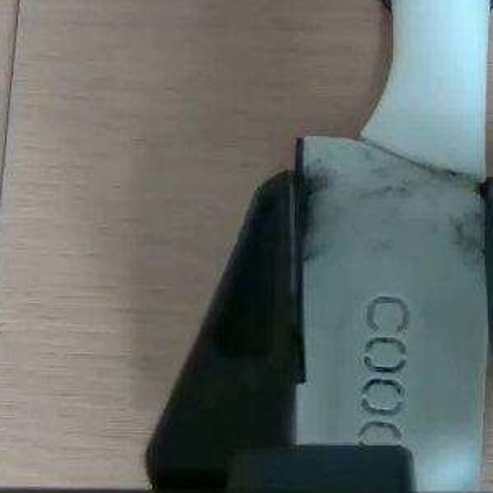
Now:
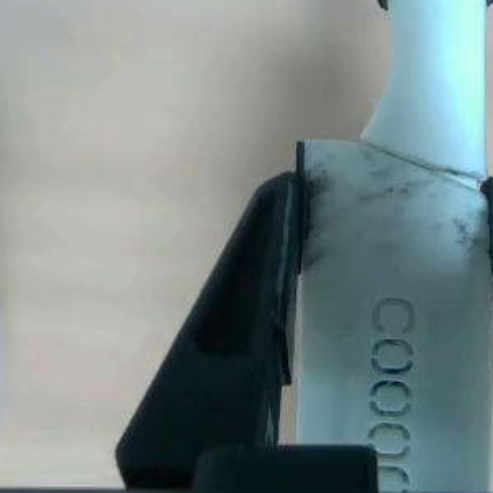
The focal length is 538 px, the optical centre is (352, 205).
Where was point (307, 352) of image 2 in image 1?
moved
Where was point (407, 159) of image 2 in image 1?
moved
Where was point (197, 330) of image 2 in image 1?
on the gripper
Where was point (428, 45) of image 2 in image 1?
moved
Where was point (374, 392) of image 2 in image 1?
moved
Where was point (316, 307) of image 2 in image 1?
moved
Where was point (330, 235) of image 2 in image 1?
moved
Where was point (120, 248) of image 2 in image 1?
out of view
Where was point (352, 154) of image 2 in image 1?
moved
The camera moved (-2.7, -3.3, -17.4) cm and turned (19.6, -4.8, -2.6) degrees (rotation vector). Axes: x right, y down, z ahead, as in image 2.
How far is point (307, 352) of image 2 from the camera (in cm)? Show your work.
In image 1: it moved, so can't triangulate
Depth ~ 12.0 cm
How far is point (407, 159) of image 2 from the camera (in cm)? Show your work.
In image 1: it moved, so can't triangulate
Depth ~ 12.5 cm
